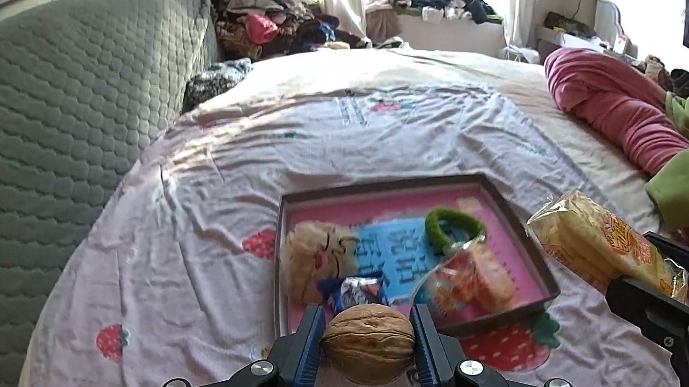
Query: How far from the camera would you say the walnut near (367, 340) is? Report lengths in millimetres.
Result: 98
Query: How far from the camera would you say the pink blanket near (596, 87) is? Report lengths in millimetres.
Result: 596
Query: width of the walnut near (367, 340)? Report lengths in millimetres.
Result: 30
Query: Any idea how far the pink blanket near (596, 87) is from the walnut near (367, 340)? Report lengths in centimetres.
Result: 95.7
